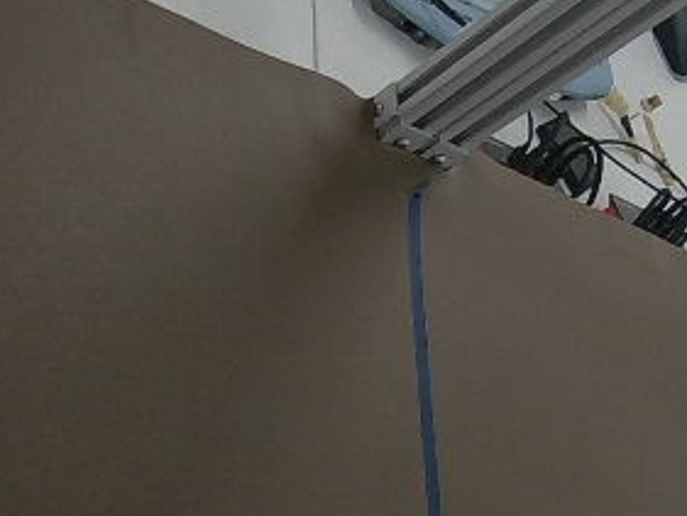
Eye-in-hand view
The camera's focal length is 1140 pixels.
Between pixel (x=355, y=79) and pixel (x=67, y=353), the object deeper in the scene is pixel (x=355, y=79).
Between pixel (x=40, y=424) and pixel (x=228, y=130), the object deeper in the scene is pixel (x=228, y=130).
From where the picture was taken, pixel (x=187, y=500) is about 536 mm away.
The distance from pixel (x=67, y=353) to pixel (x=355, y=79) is 449 mm.
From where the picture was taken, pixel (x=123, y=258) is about 571 mm away.
